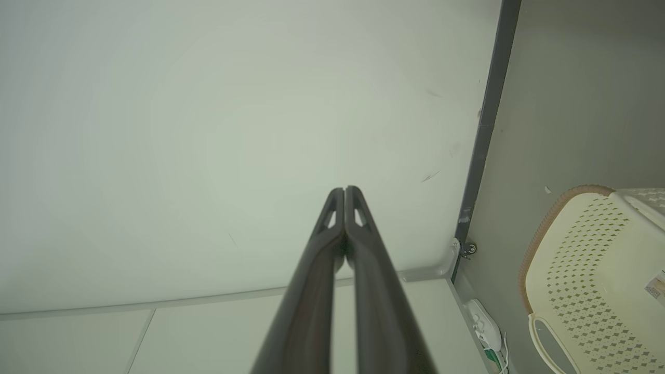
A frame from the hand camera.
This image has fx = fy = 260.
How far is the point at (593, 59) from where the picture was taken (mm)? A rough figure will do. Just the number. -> 400
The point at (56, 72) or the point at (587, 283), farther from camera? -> point at (56, 72)
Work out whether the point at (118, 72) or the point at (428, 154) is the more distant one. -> point at (428, 154)
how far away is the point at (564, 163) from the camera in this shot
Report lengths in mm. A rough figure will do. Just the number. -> 491
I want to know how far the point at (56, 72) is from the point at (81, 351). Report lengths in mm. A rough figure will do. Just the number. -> 888
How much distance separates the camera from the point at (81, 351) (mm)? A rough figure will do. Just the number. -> 812
